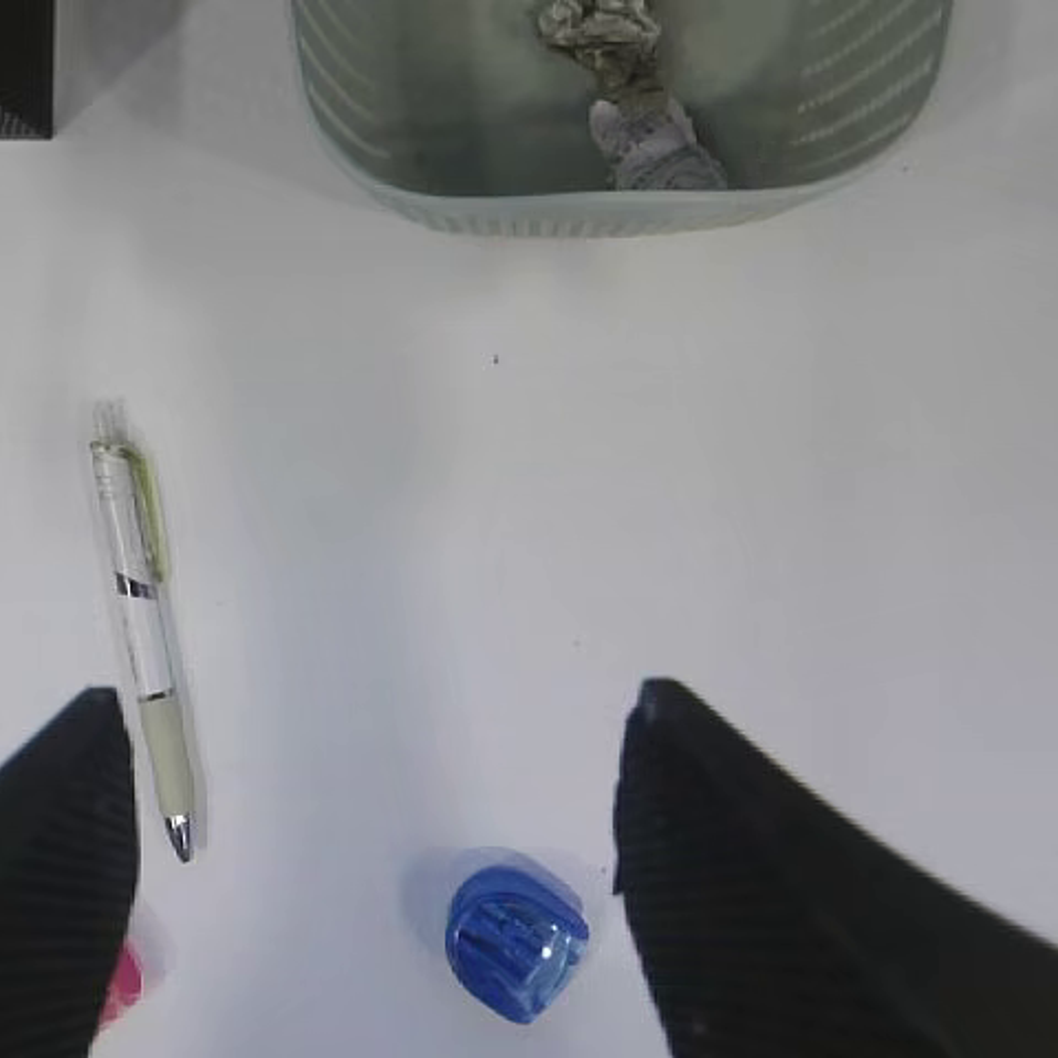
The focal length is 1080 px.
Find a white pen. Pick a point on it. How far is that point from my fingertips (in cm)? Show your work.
Where the fingertips would meet: at (368, 713), depth ~ 12.1 cm
White pen: at (122, 474), depth ~ 34.9 cm
Ahead = object depth - fingertip depth = 34.9 - 12.1 = 22.8 cm
Right of the fingertips ~ -8.2 cm
Down from the fingertips ~ -2.9 cm
Straight-line distance = sqrt(ahead**2 + right**2 + down**2) = sqrt(22.8**2 + (-8.2)**2 + (-2.9)**2) = 24.4 cm
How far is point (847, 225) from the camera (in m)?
0.327
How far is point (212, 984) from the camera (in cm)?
35.7
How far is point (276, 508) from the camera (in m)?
0.351
